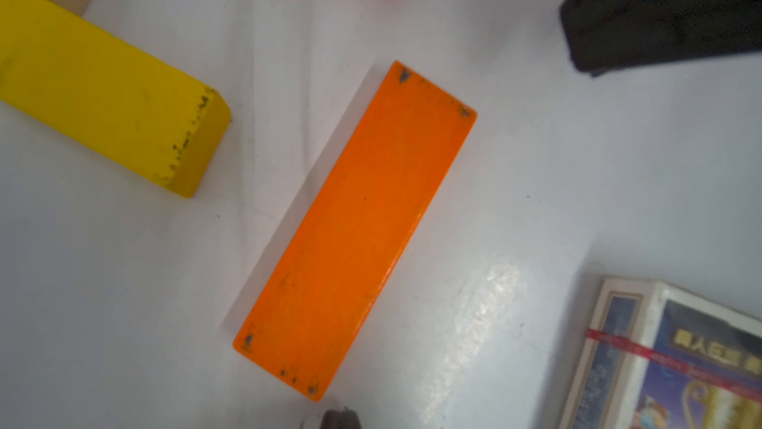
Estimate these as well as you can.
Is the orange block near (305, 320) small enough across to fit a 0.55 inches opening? No.
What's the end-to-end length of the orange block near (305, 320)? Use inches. 3.4
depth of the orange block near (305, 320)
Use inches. 3.4
